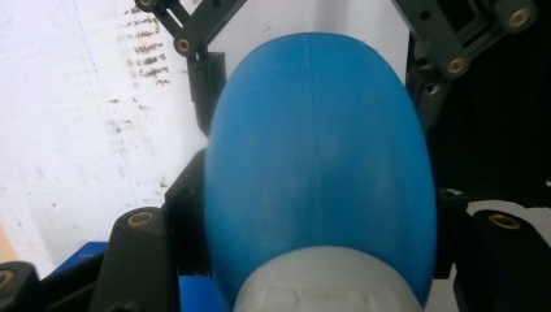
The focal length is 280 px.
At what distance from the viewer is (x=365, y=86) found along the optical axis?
0.244 ft

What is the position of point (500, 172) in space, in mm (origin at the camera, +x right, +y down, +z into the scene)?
(300, 21, 372)

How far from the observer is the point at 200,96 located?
127mm

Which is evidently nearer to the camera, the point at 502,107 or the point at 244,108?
the point at 244,108

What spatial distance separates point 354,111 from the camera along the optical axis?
7.2 cm

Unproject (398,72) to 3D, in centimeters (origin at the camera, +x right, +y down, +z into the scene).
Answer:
(11.0, -7.6, 25.3)

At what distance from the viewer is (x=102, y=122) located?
30.2 centimetres

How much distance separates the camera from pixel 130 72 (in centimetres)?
27.8

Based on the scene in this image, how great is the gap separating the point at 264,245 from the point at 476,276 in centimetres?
5.2

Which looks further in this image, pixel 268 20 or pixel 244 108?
pixel 268 20

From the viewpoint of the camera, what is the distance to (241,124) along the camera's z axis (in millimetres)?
74

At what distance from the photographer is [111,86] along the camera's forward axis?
0.286m

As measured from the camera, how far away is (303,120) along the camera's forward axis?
71 mm

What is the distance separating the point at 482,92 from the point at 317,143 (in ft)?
1.252

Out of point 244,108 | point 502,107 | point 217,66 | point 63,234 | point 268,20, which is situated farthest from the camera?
point 63,234

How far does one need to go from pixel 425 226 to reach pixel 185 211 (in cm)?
6.3

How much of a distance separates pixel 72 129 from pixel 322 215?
13.43 inches

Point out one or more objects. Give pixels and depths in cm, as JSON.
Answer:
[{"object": "pale grey collar", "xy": [325, 286], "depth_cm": 5.3}]
